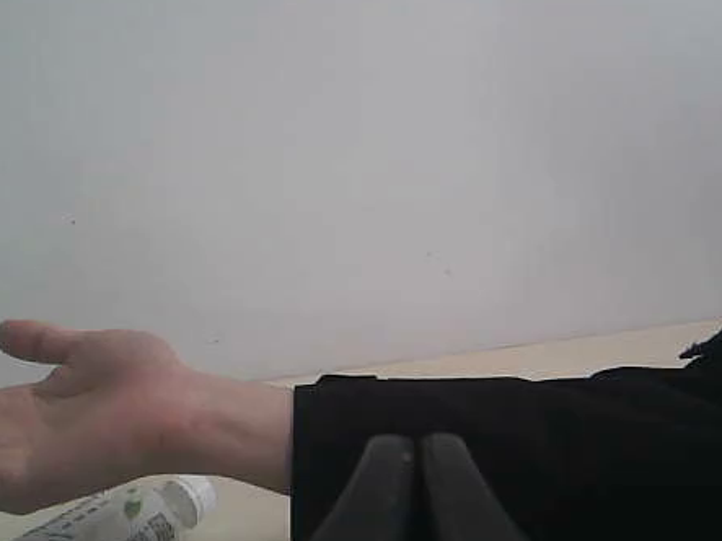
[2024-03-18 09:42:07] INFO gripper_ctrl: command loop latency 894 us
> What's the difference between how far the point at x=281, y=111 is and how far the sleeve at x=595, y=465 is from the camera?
308 millimeters.
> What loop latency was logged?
894 us
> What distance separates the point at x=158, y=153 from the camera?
658 millimeters.
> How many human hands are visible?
One
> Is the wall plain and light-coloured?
Yes
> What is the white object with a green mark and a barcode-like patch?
A plastic bottle
